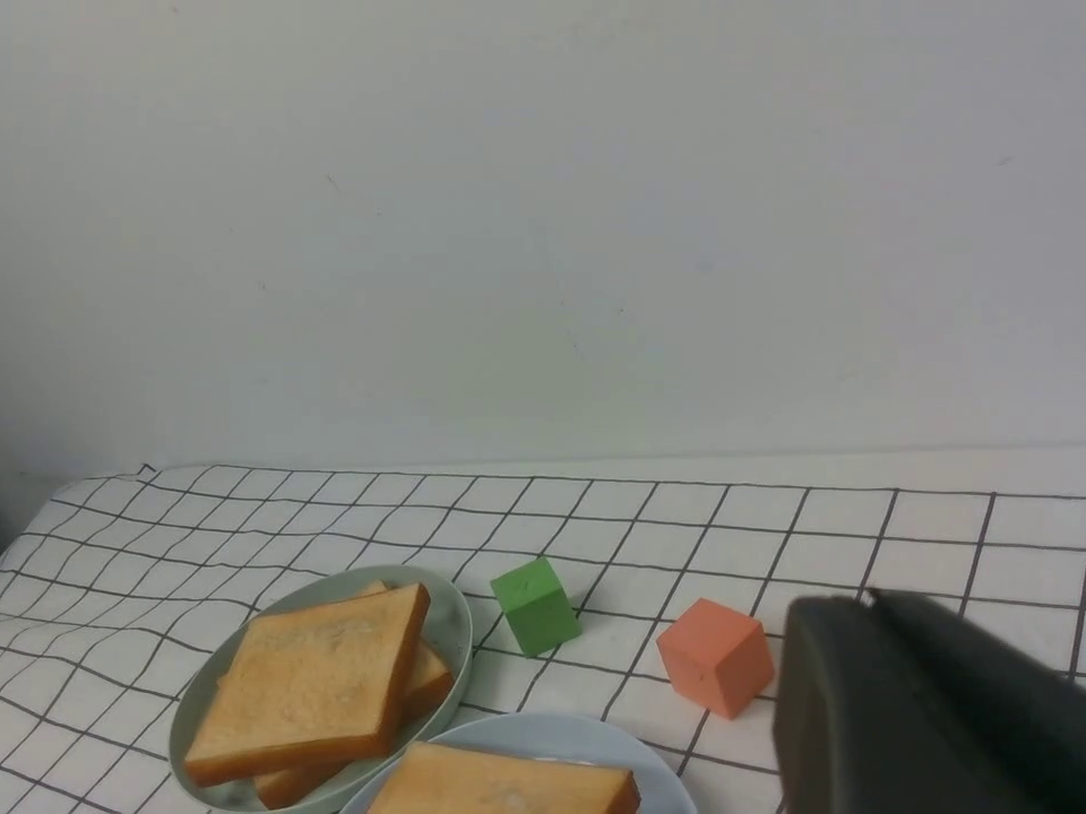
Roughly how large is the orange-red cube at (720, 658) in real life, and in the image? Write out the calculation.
Physical span ≈ 4.9 cm
Opposite edges: (678, 617), (756, 694)
Span in pixels = √((756 - 678)² + (694 - 617)²) = 110 px
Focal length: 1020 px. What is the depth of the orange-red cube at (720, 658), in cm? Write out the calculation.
Depth = focal length × physical span / span in pixels = 1020 × 4.9 / 110 = 45.4 cm
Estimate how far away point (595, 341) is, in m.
0.655
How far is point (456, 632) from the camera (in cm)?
60.0
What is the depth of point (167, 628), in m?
0.728
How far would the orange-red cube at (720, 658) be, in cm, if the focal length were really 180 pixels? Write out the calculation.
Depth = focal length × physical span / span in pixels = 180 × 4.9 / 110 = 8.0 cm
